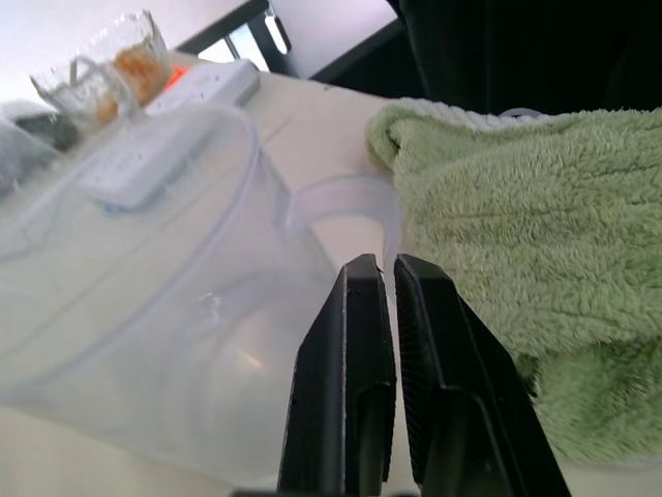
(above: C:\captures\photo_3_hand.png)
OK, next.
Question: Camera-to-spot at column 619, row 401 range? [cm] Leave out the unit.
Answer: 11.2

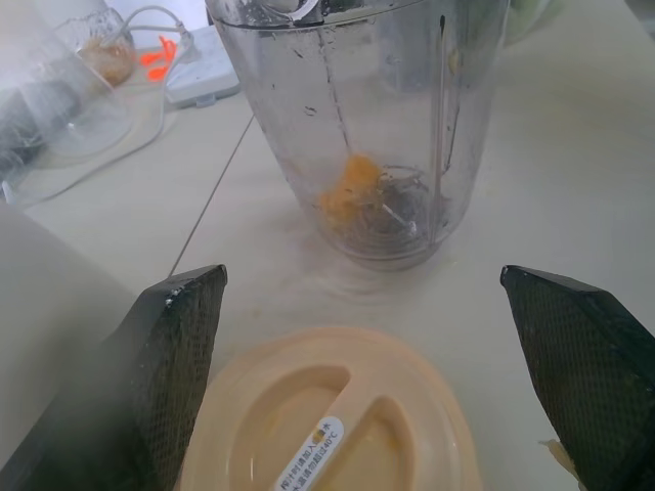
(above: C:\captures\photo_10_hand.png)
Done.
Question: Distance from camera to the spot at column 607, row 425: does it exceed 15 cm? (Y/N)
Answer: N

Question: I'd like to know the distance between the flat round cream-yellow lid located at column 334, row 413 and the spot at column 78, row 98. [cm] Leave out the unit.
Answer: 46.2

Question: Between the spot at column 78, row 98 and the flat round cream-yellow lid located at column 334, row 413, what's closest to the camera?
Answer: flat round cream-yellow lid located at column 334, row 413

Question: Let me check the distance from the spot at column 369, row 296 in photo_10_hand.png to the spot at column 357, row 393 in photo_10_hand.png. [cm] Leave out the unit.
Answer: 7.2

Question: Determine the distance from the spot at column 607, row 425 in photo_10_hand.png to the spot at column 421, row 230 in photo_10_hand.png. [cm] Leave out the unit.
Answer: 16.2

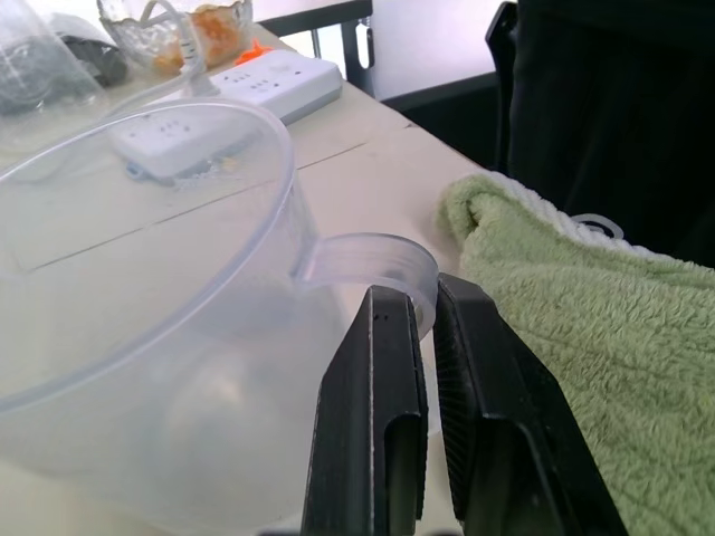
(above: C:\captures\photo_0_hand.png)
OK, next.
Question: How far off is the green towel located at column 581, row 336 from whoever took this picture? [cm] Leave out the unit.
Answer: 13.3

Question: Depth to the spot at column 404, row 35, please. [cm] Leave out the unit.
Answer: 82.5

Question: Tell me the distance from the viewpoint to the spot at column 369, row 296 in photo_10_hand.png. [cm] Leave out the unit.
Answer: 24.2

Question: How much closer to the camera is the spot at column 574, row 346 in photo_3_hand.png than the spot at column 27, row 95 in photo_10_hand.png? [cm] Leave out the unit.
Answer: 29.5

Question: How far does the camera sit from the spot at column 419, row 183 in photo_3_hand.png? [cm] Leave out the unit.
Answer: 17.9

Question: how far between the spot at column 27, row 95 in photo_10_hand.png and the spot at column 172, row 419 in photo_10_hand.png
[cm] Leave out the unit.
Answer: 48.0

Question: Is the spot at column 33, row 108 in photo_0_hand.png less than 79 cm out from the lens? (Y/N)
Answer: Y

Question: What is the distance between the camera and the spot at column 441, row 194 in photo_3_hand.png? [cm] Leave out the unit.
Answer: 16.4

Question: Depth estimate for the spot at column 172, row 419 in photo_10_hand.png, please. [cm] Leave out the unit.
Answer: 6.6

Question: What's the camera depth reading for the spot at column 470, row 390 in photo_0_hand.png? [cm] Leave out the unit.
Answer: 6.2

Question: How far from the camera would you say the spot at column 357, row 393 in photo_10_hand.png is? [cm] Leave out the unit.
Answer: 18.1

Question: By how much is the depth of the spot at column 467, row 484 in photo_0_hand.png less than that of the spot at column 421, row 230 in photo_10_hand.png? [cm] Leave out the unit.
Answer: 15.6

